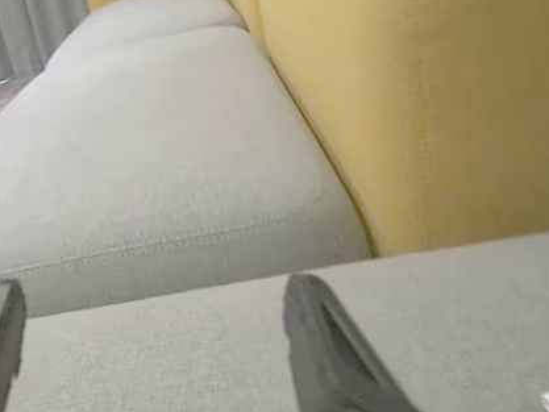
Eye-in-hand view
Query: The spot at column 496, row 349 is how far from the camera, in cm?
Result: Around 33.8 cm.
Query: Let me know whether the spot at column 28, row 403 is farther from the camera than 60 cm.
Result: nope
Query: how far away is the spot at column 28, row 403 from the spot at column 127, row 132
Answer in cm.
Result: roughly 54.7 cm
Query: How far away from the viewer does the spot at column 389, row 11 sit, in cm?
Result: About 54.3 cm.
